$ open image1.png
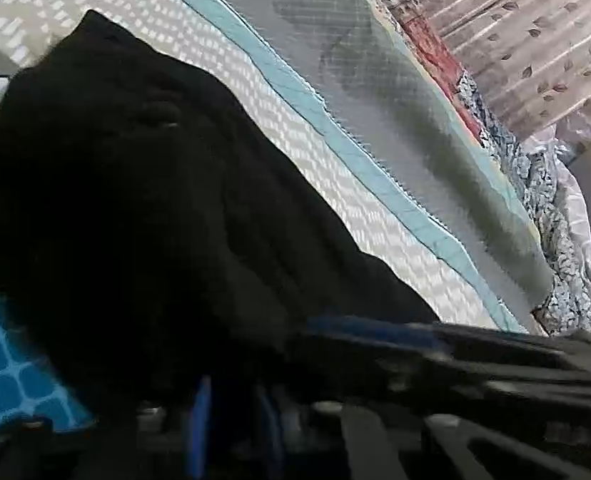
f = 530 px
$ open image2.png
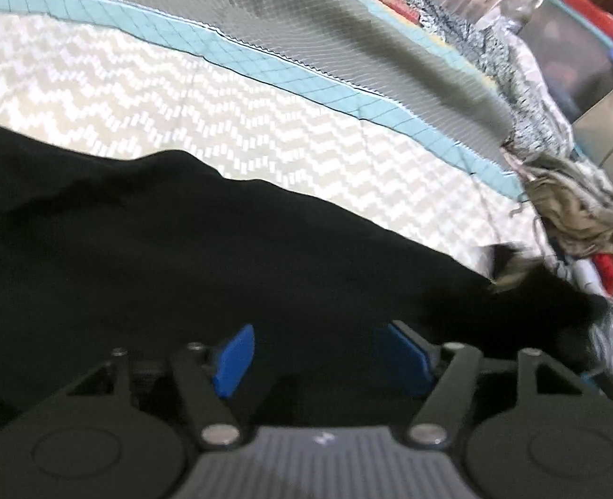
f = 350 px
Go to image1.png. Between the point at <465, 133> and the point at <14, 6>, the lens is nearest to the point at <14, 6>.
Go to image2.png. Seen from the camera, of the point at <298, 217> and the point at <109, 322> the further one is the point at <298, 217>.
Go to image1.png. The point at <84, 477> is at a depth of 6.8 cm.
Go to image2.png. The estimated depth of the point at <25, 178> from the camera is 15.6 cm.
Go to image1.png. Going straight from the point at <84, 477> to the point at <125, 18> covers 32.0 cm.
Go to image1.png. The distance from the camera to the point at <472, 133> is 96.2 cm.
